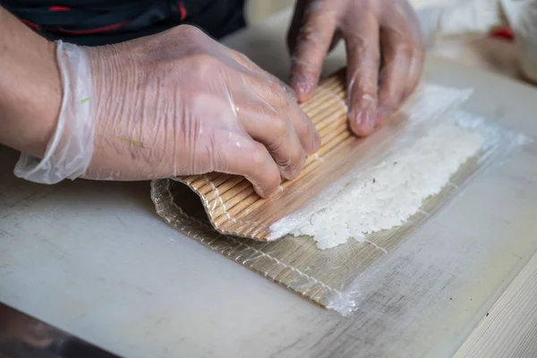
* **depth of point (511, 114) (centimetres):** 73.5
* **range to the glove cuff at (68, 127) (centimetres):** 50.4
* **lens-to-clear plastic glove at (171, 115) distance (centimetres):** 52.0
